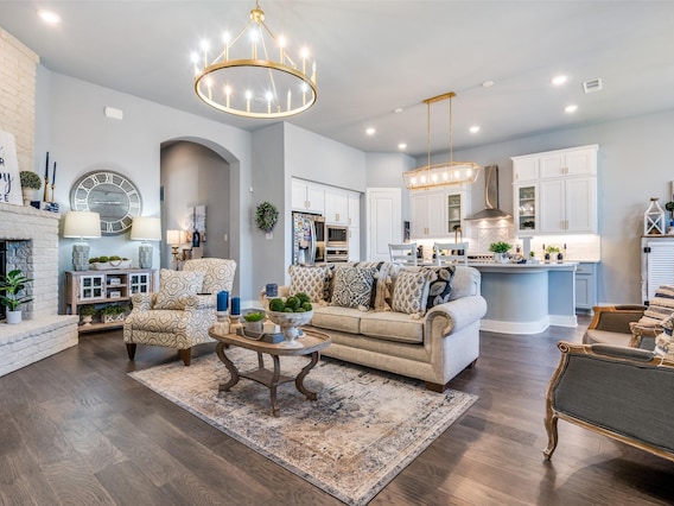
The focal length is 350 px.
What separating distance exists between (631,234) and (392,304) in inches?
205

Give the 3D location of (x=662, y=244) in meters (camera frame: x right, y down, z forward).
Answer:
(4.90, -0.14, 5.57)

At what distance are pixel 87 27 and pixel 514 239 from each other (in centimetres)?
731

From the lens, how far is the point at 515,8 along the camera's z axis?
3267mm

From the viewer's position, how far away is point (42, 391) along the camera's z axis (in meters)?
2.63

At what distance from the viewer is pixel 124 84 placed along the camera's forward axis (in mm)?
4638

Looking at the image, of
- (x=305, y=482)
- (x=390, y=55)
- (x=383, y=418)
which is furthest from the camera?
(x=390, y=55)

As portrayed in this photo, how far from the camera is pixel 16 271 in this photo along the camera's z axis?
11.4 ft

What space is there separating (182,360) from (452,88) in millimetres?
4728

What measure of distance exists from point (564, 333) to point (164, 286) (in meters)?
4.93

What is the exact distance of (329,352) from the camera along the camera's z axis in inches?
133

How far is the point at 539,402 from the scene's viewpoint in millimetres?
2608

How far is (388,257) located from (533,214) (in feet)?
9.51

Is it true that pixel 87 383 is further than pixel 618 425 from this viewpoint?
Yes

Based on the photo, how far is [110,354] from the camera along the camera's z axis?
141 inches

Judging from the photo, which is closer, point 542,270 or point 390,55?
point 390,55

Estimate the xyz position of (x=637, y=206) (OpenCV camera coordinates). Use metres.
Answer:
(4.95, -0.78, 6.08)

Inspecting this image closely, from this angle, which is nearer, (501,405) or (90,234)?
(501,405)

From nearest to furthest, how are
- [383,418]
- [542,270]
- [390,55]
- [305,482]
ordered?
[305,482]
[383,418]
[390,55]
[542,270]

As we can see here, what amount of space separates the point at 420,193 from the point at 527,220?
7.33ft

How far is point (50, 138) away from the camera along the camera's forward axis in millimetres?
4277

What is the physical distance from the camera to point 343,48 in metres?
3.85

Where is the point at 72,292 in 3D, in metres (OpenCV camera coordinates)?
(-3.22, 0.48, 4.17)
